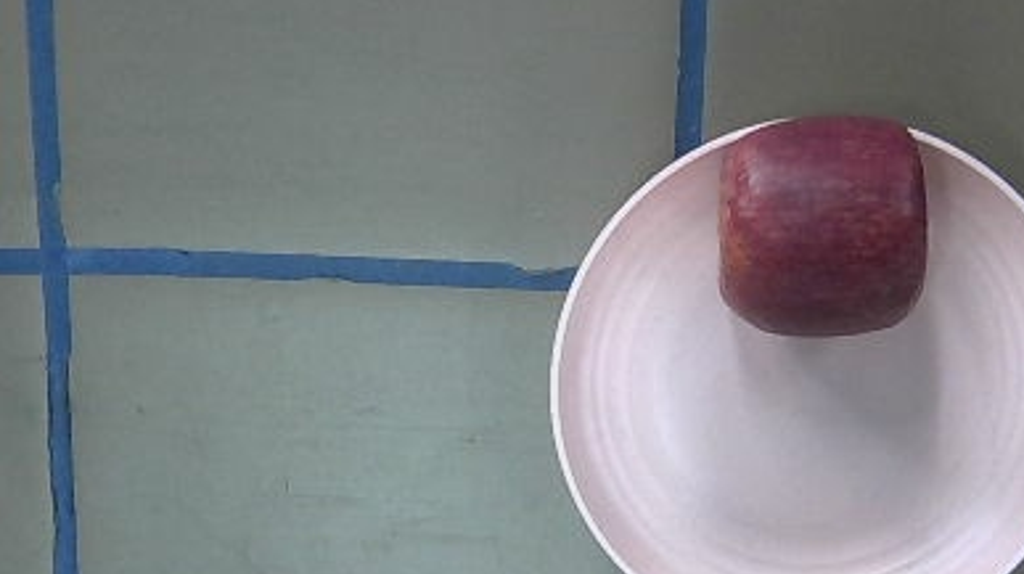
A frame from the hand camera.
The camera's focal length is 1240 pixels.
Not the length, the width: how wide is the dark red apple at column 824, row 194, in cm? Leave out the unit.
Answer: 6.5
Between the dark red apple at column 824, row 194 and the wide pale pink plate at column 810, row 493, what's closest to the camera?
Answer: dark red apple
